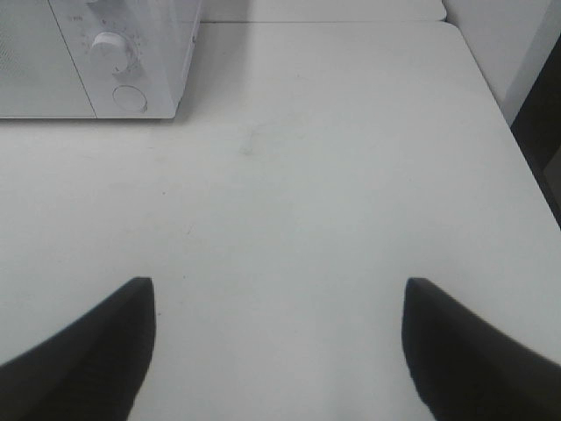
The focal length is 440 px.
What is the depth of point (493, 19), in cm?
58.8
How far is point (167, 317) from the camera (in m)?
0.374
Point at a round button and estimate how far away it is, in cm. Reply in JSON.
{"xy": [129, 98], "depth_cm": 49.6}
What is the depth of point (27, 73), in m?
0.473
